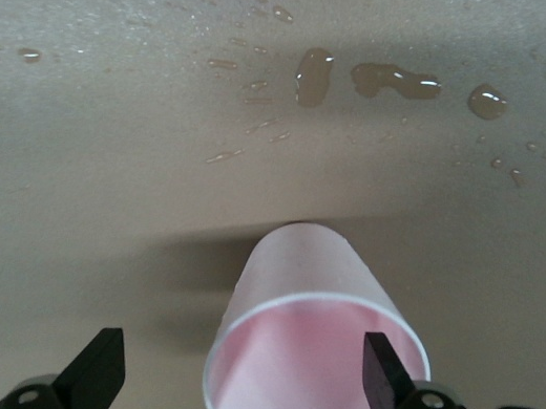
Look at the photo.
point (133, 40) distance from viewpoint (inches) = 7.0
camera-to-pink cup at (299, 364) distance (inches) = 7.5
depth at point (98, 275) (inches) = 8.6
